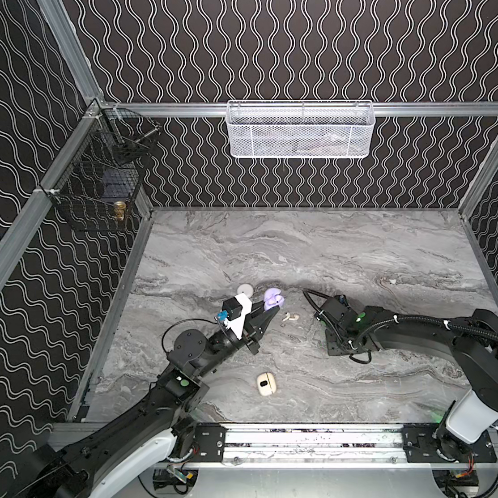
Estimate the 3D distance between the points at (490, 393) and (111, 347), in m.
0.890
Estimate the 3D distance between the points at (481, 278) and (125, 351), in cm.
107.4
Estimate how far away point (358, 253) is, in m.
1.106
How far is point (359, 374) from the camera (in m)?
0.859
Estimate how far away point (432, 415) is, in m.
0.803
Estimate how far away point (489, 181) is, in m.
1.127
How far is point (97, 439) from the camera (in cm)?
48.6
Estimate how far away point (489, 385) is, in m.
0.462
